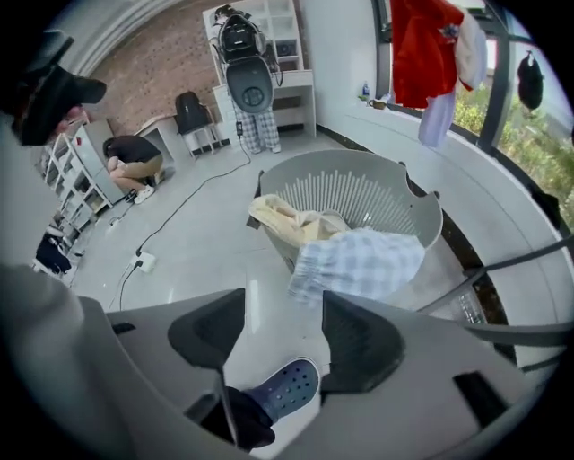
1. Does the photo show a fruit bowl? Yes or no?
No
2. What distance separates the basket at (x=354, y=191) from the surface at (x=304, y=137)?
The distance from the basket at (x=354, y=191) to the surface at (x=304, y=137) is 148.0 centimetres.
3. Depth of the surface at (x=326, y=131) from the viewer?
The distance between the lens and the surface at (x=326, y=131) is 138.5 centimetres.
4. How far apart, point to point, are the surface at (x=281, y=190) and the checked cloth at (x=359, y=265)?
A straight line from the surface at (x=281, y=190) to the checked cloth at (x=359, y=265) would be 26.4 centimetres long.
